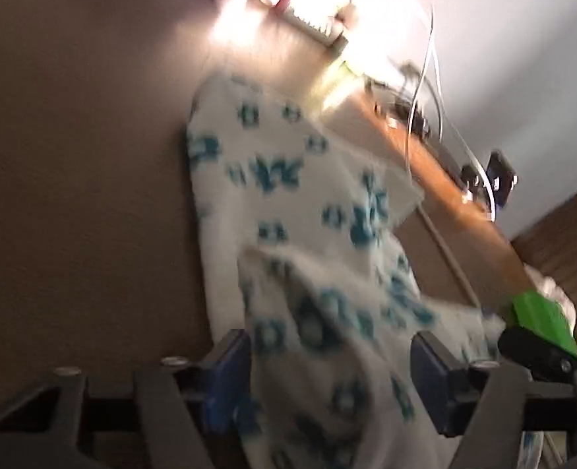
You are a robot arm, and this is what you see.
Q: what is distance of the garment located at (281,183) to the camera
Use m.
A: 0.28
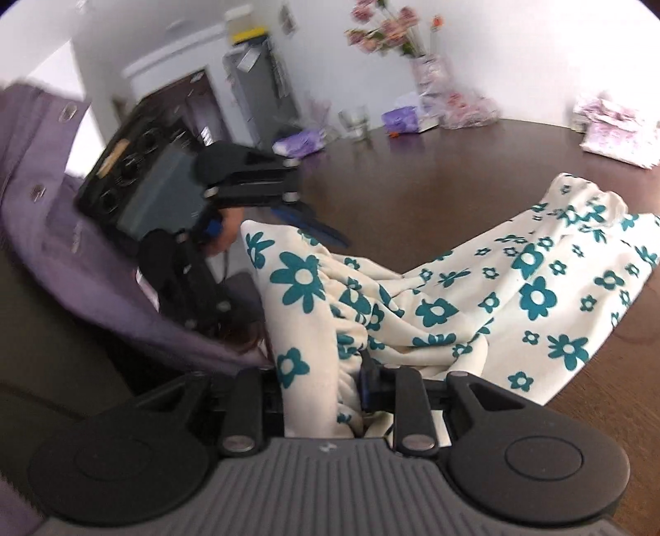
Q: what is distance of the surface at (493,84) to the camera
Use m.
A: 0.75
